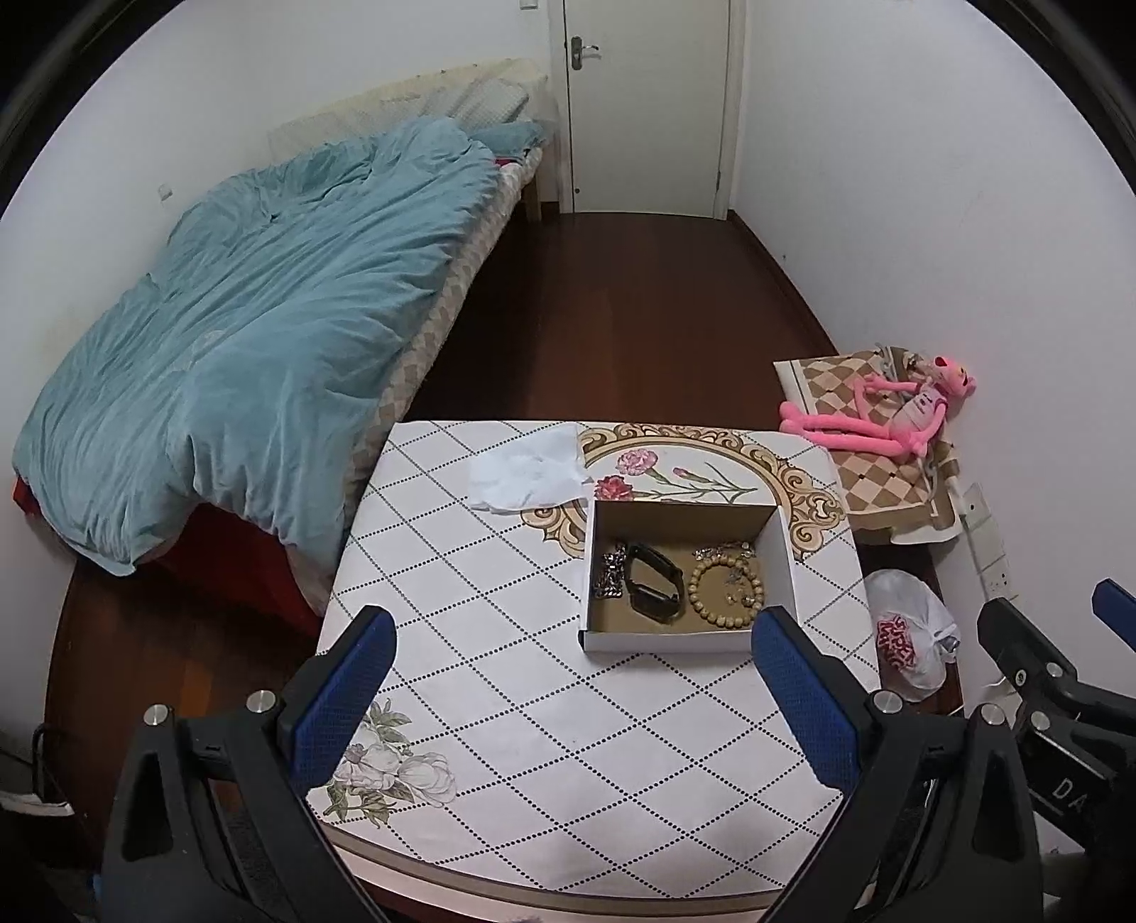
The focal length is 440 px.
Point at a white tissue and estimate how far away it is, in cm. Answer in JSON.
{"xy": [534, 472], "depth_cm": 46.9}
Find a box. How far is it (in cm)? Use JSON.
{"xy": [676, 530], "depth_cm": 40.3}
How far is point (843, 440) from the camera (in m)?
0.763
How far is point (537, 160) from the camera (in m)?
1.459
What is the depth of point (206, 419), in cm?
33.7
